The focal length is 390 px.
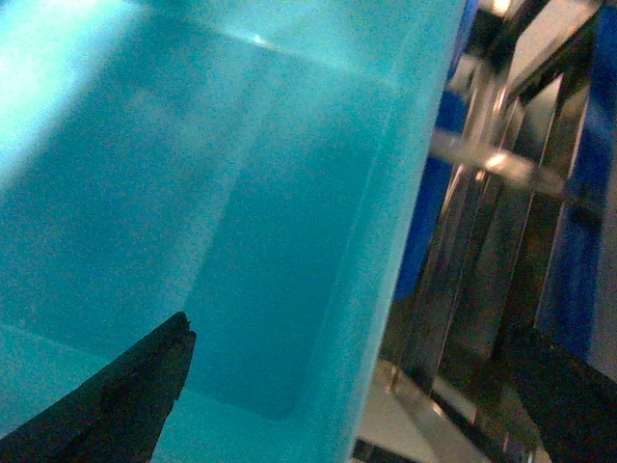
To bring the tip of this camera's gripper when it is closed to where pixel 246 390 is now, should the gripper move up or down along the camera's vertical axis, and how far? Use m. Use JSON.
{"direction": "down", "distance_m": 0.044}

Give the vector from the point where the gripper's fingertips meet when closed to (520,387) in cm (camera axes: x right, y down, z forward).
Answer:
(4.1, 1.3, -0.7)

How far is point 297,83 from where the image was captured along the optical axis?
0.21 metres

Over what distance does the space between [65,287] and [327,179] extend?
13.8cm

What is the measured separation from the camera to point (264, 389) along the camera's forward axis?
176 mm

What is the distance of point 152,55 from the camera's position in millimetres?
217

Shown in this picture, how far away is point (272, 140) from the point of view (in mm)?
203

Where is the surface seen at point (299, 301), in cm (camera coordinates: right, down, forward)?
(-0.8, 2.8, 18.4)

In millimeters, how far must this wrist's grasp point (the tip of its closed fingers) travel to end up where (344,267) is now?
88

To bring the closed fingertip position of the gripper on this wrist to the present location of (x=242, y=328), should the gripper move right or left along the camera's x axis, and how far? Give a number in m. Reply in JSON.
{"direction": "left", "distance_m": 0.042}

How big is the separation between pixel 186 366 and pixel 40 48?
21.5 cm

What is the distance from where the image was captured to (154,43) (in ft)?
0.72

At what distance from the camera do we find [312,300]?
7.20 inches

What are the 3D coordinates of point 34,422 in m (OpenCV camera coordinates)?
(-0.047, 0.030, 0.065)

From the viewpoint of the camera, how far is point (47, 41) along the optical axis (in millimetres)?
215

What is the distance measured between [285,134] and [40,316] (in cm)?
14.7

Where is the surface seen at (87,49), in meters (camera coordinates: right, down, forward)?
(-0.127, -0.107, 0.215)

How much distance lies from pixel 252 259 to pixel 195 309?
0.04 m

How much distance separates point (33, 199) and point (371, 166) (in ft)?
0.56

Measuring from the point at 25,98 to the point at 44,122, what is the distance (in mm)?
17

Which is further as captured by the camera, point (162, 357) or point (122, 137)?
point (122, 137)

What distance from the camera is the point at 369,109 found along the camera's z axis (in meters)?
0.21

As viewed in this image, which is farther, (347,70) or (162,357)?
(347,70)

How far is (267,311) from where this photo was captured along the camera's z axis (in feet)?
0.59

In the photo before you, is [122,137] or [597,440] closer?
[597,440]
